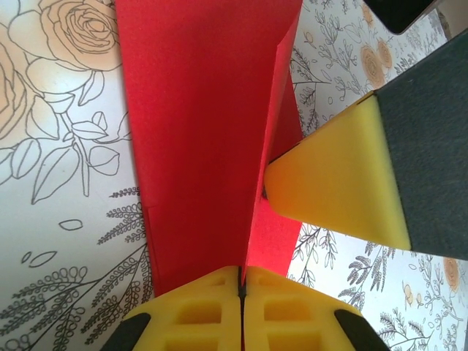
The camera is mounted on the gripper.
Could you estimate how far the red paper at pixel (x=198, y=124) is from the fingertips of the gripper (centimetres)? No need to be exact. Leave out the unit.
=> 6
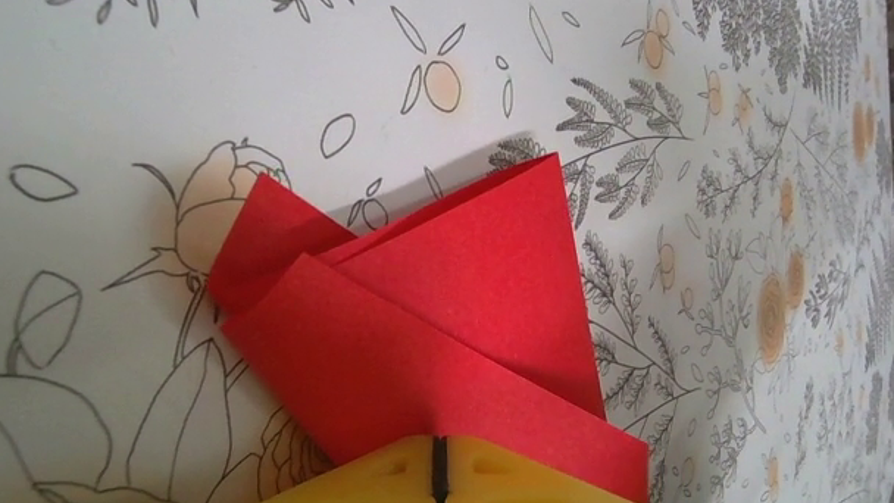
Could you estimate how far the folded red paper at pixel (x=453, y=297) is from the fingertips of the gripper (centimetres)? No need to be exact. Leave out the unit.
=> 3
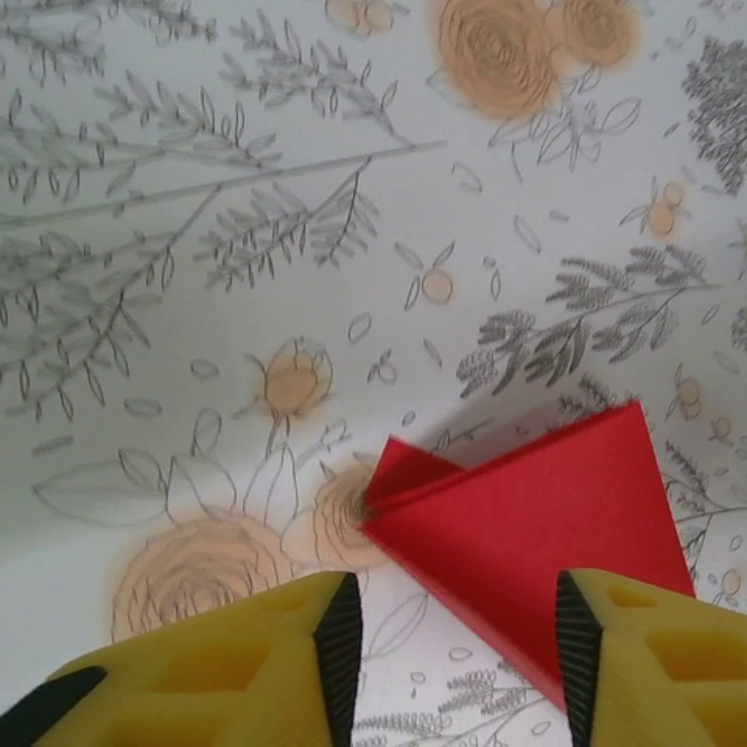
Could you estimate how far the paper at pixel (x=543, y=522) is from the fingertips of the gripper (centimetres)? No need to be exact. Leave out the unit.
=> 8
